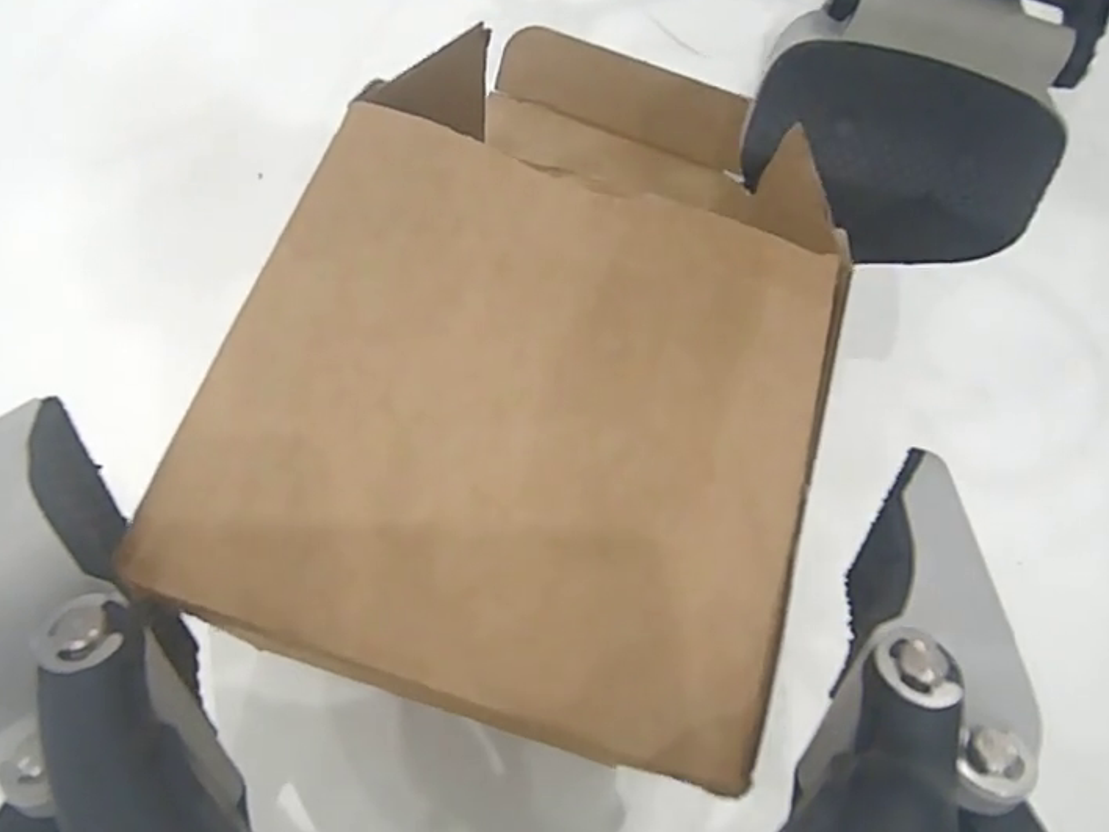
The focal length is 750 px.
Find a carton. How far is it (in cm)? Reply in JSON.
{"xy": [517, 430], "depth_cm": 9.5}
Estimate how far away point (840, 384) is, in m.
0.202
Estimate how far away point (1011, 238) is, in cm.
14.6
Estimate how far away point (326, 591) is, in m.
0.089
